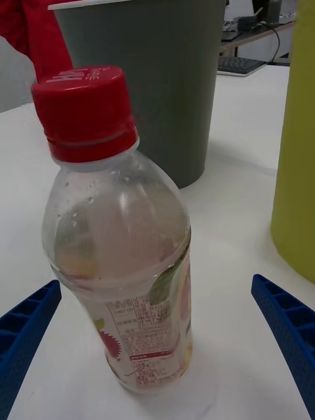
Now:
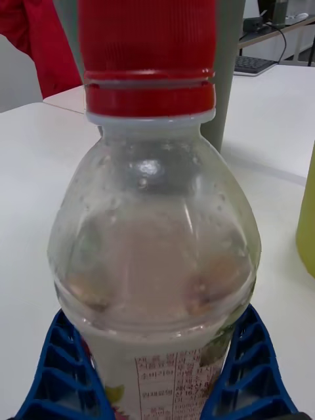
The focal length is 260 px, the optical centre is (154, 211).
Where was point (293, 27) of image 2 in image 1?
[286, 26]
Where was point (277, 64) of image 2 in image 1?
[267, 65]
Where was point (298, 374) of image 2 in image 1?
[262, 333]
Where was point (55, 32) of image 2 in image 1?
[53, 34]
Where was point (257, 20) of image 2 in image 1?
[252, 19]
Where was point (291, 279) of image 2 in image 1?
[264, 260]
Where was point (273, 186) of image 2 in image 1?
[254, 180]
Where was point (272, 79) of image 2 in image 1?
[261, 79]
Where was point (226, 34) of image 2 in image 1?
[207, 46]
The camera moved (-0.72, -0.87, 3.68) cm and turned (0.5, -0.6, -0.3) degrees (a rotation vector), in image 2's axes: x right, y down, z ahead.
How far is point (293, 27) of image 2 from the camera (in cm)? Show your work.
In image 1: (286, 26)
Lens distortion: too large to triangulate
Depth: about 239.2 cm
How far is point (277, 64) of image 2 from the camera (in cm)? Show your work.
In image 1: (267, 65)
Lens distortion: too large to triangulate
Depth: about 82.7 cm
